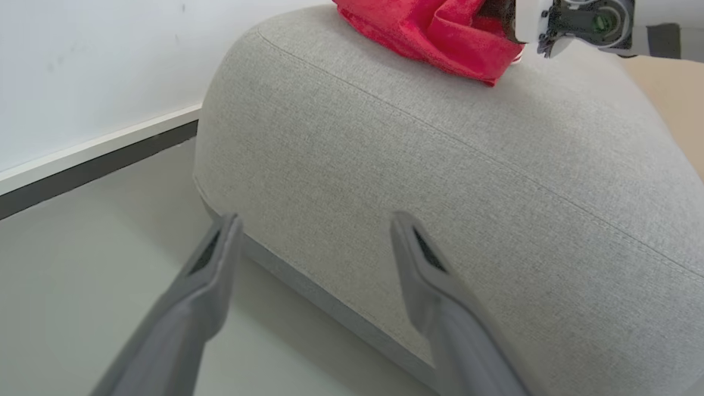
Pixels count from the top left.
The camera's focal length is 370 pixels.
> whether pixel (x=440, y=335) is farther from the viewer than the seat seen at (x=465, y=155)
nope
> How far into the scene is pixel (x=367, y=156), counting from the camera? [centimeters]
33.7 cm
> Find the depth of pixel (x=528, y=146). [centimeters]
33.1 cm
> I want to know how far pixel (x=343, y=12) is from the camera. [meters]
0.387 m
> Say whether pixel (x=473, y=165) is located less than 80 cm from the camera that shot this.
yep
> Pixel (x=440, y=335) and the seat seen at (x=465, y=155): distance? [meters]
0.267 m
